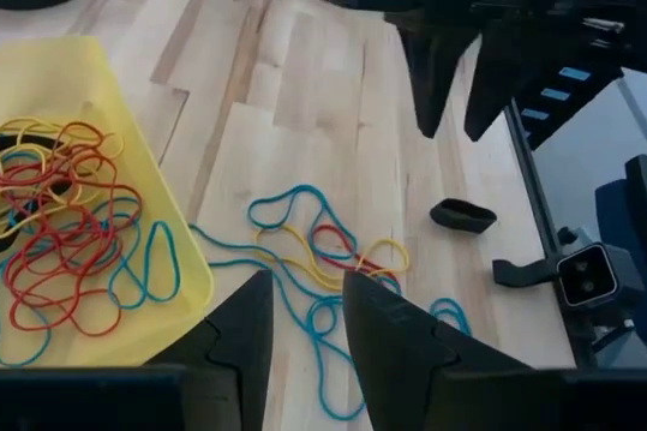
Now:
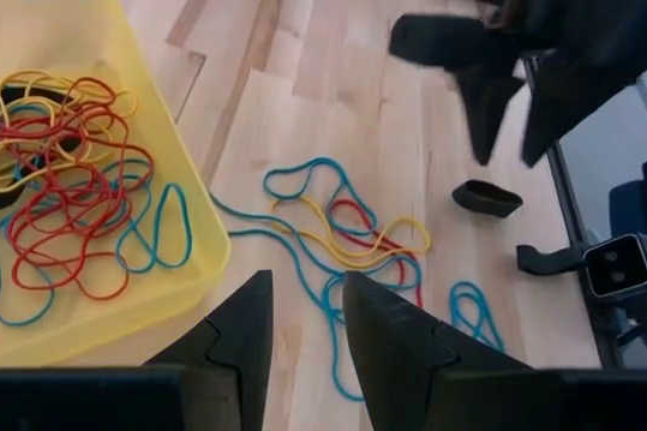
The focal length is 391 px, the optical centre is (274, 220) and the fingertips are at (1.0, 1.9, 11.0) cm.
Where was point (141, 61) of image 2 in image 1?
[123, 103]
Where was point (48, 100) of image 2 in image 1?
[39, 146]
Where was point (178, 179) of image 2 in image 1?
[164, 216]
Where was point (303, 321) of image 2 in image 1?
[289, 346]
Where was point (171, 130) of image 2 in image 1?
[154, 168]
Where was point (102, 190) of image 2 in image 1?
[93, 230]
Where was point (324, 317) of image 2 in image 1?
[309, 340]
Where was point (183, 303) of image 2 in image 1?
[172, 336]
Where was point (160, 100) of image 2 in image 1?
[142, 139]
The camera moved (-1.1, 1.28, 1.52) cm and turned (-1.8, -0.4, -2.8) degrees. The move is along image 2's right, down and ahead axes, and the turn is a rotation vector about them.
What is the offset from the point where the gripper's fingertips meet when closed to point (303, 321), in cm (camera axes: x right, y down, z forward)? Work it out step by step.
In image 1: (289, 346)
Lens distortion: small
With the camera's turn undone = (289, 346) rotated by (1.8, 0.4, 2.8) degrees = (286, 333)
Disparity in x = 286 - 303 = -17 px
Pixels from centre = 286 - 274 = 12 px
Depth = (focal length * move right - pixels from centre * move ahead) / disparity = (391 * (-1.1) - 12 * 1.52) / (-17) = (-430.1 - 18.24) / (-17) = -448.34 / (-17) = 26.4 cm
Right of the camera = (x - centre x) * depth / focal length = (303 - 274) * 26.4 / 391 = 2.0 cm
Down from the camera = (y - centre y) * depth / focal length = (321 - 220) * 26.4 / 391 = 6.8 cm
Offset = (right, down, depth) - fingertips = (2.0, 6.8, 26.4) - (1.0, 1.9, 11.0) = (1.0, 4.9, 15.4) cm
Is that point where the fingertips would close? no
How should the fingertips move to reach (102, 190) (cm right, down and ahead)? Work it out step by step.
In image 1: (93, 230)
Lens distortion: small
With the camera's turn undone = (93, 230) rotated by (1.8, 0.4, 2.8) degrees = (96, 209)
Disparity in y = 209 - 190 = 19 px
Pixels from centre = 209 - 220 = -11 px
Depth = (focal length * move down - pixels from centre * move ahead) / disparity = (391 * 1.28 - (-11) * 1.52) / 19 = (500.48 - (-16.72)) / 19 = 517.2 / 19 = 27.2 cm
Right of the camera = (x - centre x) * depth / focal length = (102 - 274) * 27.2 / 391 = -12.0 cm
Down from the camera = (y - centre y) * depth / focal length = (190 - 220) * 27.2 / 391 = -2.1 cm
Offset = (right, down, depth) - fingertips = (-12.0, -2.1, 27.2) - (1.0, 1.9, 11.0) = (-13.0, -4.0, 16.2) cm
Is that point where the fingertips would close? no
